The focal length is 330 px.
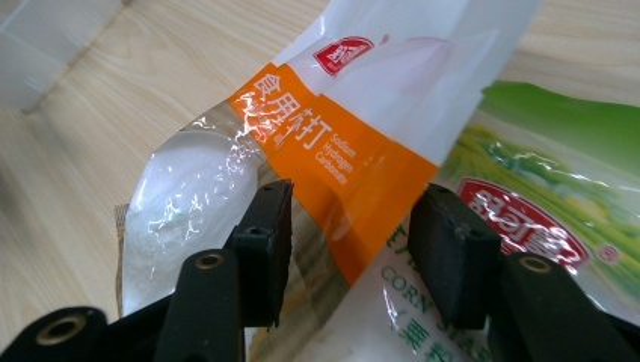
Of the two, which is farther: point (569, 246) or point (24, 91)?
point (24, 91)

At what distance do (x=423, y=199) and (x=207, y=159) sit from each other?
0.337 feet

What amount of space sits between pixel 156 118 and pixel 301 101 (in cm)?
12.3

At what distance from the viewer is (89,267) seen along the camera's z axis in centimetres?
19.9

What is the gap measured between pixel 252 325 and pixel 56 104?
30.5cm

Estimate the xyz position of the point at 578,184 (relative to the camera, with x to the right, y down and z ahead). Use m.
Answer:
(0.083, 0.001, 0.104)

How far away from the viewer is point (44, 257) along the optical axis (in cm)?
21.7

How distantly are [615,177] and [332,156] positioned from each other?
0.090 metres

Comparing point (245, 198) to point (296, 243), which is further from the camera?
point (245, 198)

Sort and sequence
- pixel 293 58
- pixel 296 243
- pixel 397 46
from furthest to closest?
pixel 293 58 > pixel 397 46 > pixel 296 243

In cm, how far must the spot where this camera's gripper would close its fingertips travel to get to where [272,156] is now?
4.1

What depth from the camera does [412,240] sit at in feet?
0.314

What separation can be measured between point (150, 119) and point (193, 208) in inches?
4.80

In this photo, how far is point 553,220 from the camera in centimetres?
10.1

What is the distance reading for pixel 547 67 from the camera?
0.486ft

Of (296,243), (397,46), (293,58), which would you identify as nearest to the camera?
(296,243)

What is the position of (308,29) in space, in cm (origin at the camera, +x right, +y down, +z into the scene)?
(-0.6, -8.9, 19.3)

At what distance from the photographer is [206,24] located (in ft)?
0.806

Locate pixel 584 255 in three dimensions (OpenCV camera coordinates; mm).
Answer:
(78, 22, 95)

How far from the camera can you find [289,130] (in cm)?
14.3

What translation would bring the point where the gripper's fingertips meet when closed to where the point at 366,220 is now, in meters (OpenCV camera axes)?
(0.005, 0.005, -0.016)

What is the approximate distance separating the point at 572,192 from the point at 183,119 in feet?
0.689

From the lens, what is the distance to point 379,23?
0.144m

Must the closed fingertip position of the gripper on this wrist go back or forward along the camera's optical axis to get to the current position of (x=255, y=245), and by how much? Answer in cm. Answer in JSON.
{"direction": "back", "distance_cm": 4.2}

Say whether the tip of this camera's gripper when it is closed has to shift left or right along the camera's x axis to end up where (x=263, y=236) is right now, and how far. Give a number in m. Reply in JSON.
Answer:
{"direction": "left", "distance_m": 0.021}

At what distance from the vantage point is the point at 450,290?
0.072 m

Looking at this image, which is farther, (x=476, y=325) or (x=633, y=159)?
(x=633, y=159)
